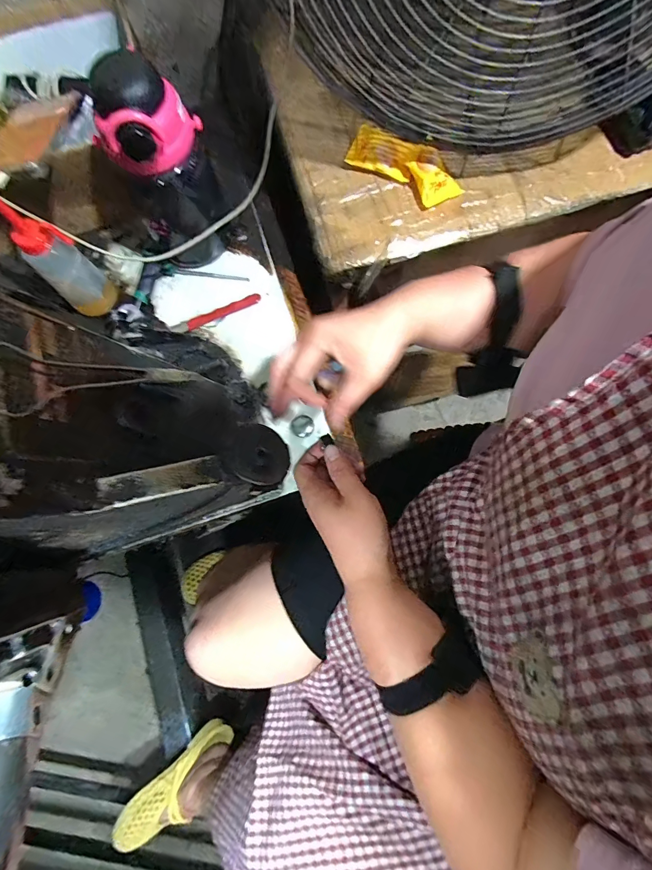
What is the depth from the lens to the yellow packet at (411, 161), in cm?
43.6
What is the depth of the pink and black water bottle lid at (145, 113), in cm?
33.1
